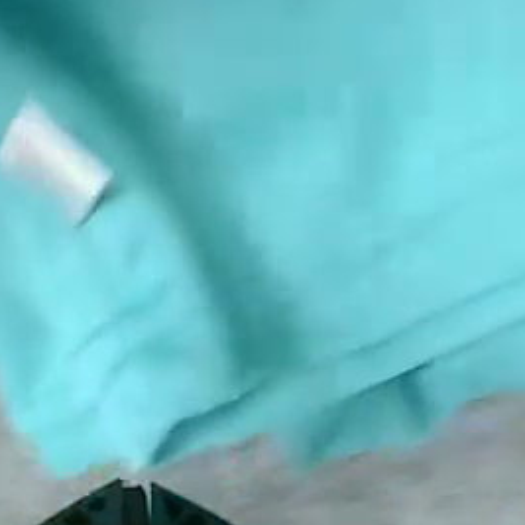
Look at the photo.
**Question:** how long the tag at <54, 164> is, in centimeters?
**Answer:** 2.0 centimeters

